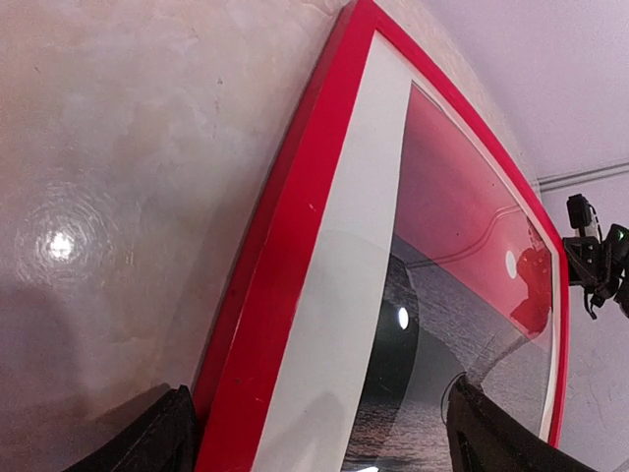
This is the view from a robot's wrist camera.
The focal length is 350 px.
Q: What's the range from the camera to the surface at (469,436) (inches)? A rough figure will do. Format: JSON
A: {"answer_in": 3}
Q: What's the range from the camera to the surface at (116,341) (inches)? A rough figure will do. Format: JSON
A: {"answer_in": 4}
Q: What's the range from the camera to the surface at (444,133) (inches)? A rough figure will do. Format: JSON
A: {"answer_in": 10}
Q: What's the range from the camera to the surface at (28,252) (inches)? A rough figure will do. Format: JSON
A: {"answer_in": 3}
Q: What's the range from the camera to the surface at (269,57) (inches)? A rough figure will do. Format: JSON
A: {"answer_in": 6}
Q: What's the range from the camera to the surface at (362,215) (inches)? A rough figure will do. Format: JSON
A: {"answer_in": 7}
